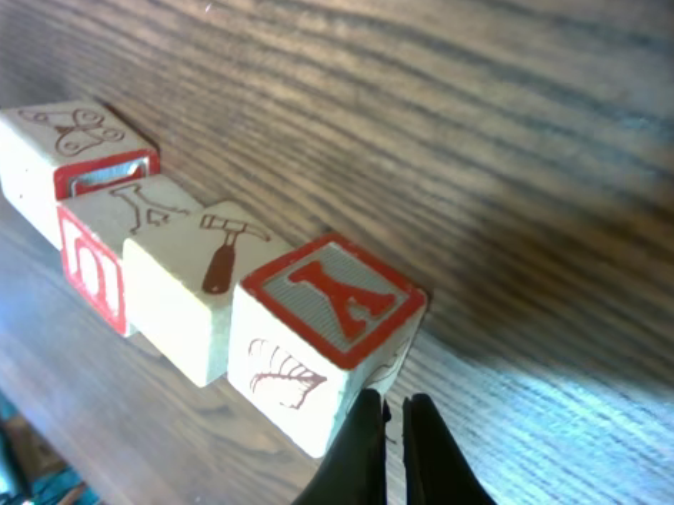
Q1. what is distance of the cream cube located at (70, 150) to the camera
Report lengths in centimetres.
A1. 12.4 centimetres

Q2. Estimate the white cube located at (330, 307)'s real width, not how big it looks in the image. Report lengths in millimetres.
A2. 39 millimetres

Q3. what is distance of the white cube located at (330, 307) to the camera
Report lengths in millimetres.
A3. 92 millimetres

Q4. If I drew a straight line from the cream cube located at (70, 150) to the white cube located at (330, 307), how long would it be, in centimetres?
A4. 9.0 centimetres

